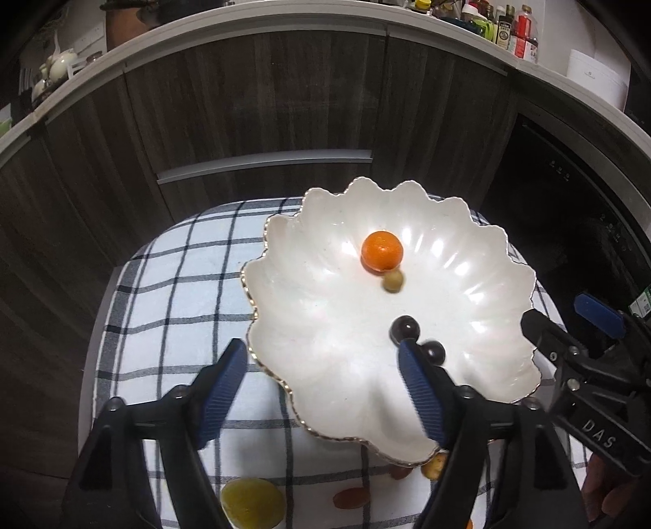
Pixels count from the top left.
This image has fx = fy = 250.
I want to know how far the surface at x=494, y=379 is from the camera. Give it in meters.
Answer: Estimated at 0.174 m.
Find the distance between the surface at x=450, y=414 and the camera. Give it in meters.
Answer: Depth: 0.064 m.
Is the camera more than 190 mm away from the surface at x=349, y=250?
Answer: Yes.
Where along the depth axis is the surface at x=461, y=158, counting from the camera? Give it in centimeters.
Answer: The surface at x=461, y=158 sits about 59.0 cm away.
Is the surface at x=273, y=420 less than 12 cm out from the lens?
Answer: No.
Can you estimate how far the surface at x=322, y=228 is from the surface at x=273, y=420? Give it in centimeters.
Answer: Close to 19.7 cm.
